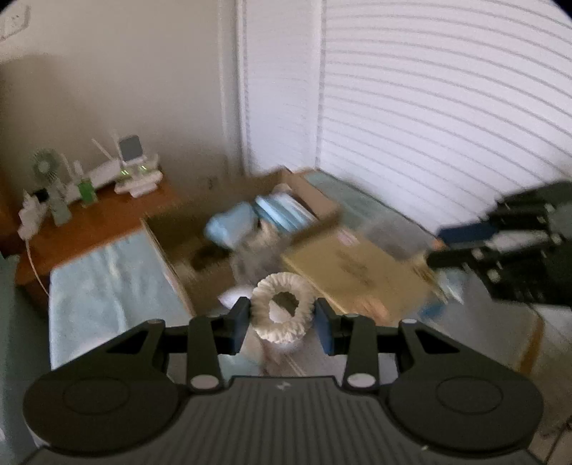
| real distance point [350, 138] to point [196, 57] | 645 mm |
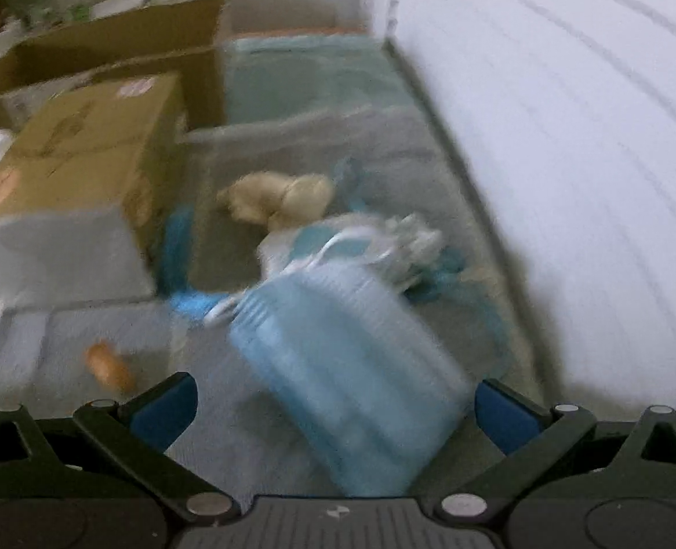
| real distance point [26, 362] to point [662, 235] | 266 mm |
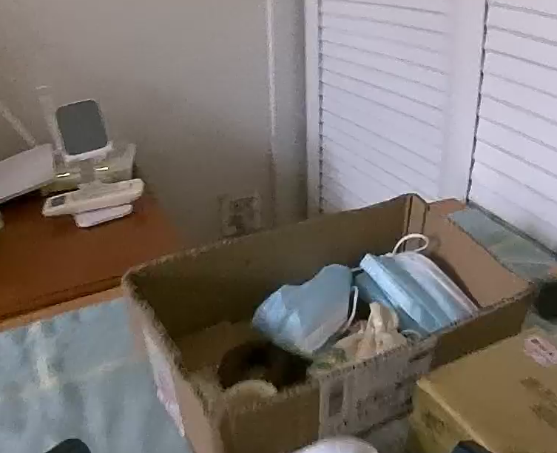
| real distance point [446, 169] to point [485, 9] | 198 mm |
